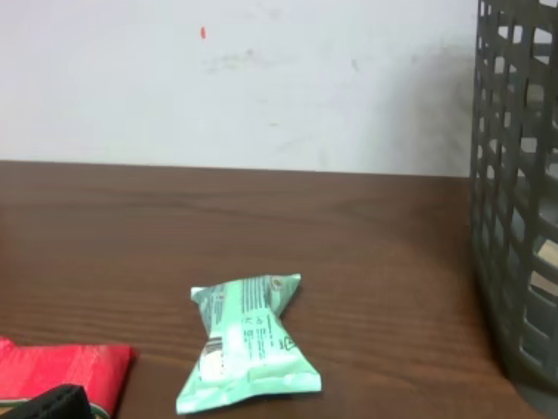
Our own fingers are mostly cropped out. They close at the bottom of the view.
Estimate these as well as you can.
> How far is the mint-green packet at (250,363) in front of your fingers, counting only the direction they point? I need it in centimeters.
16.4 cm
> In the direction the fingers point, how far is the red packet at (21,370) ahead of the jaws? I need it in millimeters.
162 mm
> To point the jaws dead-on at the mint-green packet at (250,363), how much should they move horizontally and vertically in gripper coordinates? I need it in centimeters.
Left: 4.1 cm, down: 12.5 cm
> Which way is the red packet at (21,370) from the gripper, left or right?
Left
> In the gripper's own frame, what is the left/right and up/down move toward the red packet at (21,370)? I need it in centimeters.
Left: 18.5 cm, down: 13.1 cm
